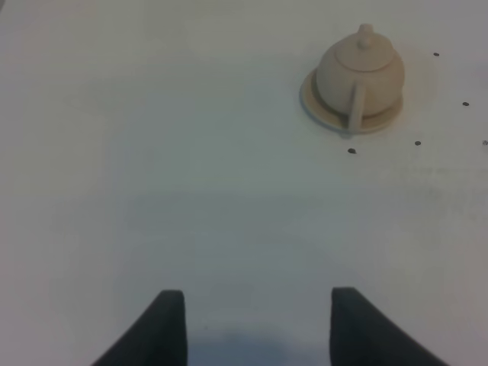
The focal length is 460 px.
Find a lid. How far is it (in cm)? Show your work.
Pixel: (364, 51)
Edge pixels: (346, 66), (384, 36)
Span in the image = √((384 - 346)² + (66 - 36)²) = 48 px
Physical span ≈ 5.0 cm
Distance from the camera = focal length × physical span / span in the image = 460 × 5.0 / 48 = 47.9 cm
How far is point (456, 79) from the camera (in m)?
0.52
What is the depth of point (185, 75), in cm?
53.1
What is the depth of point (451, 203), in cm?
42.5
